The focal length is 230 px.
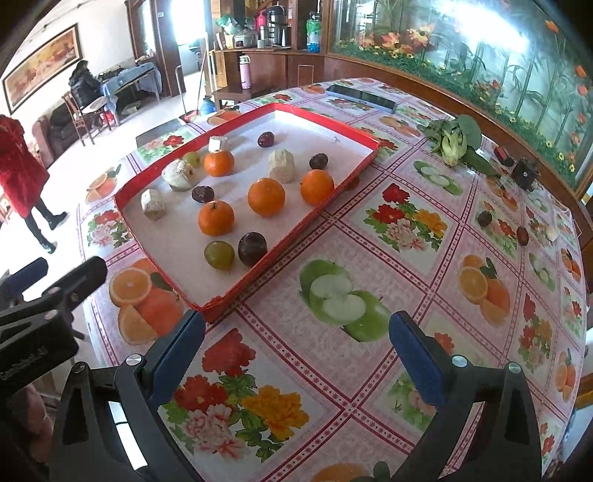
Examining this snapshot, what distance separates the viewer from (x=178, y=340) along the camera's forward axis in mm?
79

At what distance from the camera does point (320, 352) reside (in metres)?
0.154

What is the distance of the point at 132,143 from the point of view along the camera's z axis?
5.861ft

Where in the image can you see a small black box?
(524, 173)

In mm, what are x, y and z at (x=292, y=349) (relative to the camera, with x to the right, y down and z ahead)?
(-2, 74, 154)

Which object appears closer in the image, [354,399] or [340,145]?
[354,399]

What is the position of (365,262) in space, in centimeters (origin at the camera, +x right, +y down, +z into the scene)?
(6.4, 1.4, 19.8)

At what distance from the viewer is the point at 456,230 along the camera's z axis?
0.733ft

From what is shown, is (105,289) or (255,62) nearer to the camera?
(105,289)

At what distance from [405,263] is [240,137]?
281mm

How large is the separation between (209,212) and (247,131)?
0.653 feet

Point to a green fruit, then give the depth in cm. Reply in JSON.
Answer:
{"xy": [219, 255], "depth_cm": 17.6}

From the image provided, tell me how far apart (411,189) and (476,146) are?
269 millimetres

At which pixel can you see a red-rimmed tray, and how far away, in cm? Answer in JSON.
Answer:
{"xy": [285, 243], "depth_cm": 18.1}

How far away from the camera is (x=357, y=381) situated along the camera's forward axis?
14.0cm

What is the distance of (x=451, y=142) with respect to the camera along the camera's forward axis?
0.939 ft

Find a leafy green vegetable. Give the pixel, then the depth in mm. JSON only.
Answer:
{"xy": [454, 139], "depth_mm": 293}

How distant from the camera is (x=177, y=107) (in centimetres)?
226.6

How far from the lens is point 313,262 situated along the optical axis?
197mm

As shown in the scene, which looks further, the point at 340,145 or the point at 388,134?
the point at 388,134

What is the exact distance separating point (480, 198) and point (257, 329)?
14.12 inches
